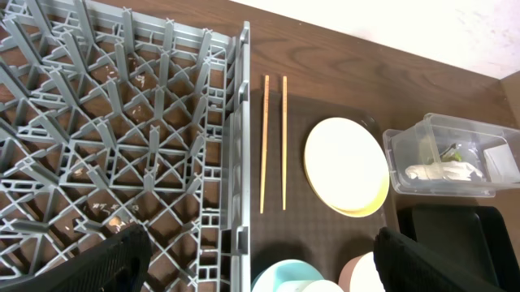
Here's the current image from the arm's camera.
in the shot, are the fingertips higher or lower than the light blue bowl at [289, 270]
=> higher
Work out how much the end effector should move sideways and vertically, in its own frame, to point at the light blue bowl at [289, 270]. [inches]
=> right by 1.4 in; down by 9.0 in
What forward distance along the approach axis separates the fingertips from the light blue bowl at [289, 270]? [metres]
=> roughly 0.169 m
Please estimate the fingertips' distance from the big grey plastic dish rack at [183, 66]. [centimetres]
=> roughly 39.4 cm
